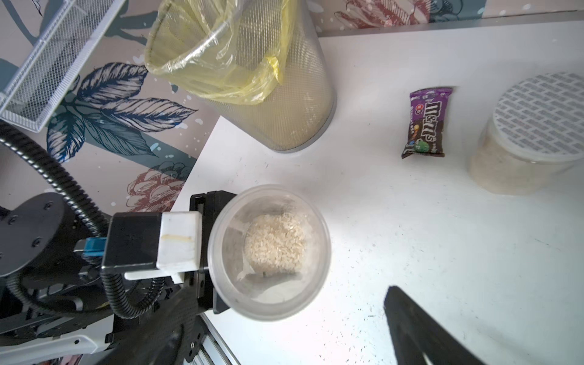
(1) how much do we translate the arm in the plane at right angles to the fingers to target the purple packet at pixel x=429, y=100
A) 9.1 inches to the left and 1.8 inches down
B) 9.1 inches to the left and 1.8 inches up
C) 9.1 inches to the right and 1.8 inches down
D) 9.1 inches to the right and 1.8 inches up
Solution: D) 9.1 inches to the right and 1.8 inches up
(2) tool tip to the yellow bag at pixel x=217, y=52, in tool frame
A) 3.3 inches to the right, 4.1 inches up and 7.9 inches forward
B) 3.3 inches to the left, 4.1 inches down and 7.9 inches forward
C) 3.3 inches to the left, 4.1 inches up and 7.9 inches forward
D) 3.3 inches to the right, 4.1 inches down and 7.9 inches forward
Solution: C) 3.3 inches to the left, 4.1 inches up and 7.9 inches forward
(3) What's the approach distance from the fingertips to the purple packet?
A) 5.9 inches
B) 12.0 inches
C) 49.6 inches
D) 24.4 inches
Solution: B) 12.0 inches
